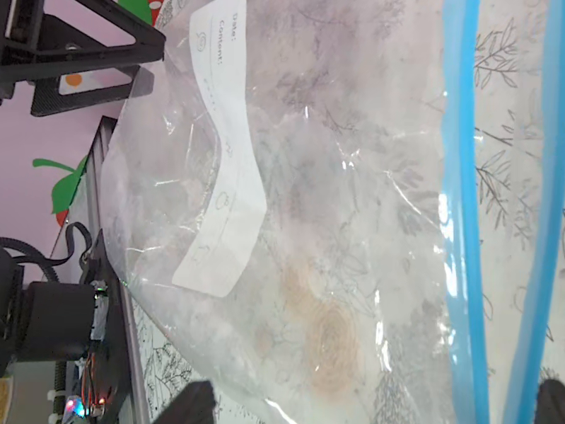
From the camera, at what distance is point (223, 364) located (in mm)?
303

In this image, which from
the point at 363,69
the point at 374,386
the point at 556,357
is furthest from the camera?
the point at 363,69

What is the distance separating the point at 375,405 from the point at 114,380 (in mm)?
295

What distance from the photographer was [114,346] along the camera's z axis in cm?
45.7

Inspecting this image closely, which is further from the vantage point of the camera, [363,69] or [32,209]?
[32,209]

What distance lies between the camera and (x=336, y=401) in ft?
0.703

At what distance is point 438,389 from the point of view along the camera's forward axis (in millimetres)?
169

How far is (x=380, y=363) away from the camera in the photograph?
0.195 m

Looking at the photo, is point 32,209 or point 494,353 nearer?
point 494,353

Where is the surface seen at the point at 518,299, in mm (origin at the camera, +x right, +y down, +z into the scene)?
(76, 26, 146)

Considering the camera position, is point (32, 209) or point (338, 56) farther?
point (32, 209)

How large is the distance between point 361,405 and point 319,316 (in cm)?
4.5

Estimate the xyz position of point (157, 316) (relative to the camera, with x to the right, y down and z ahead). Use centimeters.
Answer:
(-8.9, 7.1, 40.3)

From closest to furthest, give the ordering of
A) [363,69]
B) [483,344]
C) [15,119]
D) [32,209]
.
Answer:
1. [483,344]
2. [363,69]
3. [15,119]
4. [32,209]

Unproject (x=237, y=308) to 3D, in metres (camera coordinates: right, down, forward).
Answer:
(-0.023, 0.051, 0.301)

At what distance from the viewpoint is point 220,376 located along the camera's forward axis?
303 mm

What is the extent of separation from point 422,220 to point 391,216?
18 mm

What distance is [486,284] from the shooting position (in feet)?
0.515

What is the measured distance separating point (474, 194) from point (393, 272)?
0.048 meters

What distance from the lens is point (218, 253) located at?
334mm

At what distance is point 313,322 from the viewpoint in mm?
236

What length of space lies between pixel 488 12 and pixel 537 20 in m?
0.023
